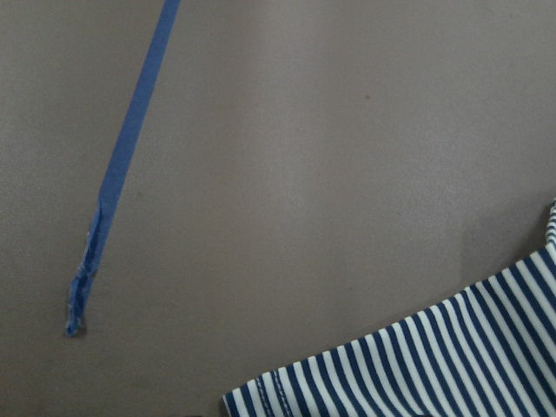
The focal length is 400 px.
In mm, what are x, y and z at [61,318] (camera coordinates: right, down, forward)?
(-88, 44, 164)

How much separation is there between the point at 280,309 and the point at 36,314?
9.9cm

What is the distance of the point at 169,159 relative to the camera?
19.9cm

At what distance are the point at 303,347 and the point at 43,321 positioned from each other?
10.6 centimetres

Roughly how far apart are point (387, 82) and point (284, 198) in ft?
0.32

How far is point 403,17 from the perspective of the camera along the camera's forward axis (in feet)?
0.83

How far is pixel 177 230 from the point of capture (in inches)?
7.20

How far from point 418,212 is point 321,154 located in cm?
5.5

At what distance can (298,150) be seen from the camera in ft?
0.67

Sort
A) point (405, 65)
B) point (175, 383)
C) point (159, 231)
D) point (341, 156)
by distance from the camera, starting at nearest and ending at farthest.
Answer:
1. point (175, 383)
2. point (159, 231)
3. point (341, 156)
4. point (405, 65)

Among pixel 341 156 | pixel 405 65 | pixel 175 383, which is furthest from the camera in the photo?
pixel 405 65

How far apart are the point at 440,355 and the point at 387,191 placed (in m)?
0.08

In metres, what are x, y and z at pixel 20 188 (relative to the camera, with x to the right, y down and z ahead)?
(-0.121, -0.010, 0.188)

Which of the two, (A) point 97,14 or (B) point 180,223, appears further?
(A) point 97,14

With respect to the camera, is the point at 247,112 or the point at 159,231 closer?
the point at 159,231

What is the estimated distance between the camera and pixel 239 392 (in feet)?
0.51

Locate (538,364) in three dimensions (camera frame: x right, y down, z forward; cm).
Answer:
(10.6, 6.2, 16.3)

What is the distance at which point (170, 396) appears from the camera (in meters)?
0.15

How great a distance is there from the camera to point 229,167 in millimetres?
199

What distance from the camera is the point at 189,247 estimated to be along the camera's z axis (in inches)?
7.07

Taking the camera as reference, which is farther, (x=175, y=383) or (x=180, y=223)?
(x=180, y=223)

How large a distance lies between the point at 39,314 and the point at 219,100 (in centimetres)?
13.2

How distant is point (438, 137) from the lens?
21.4cm
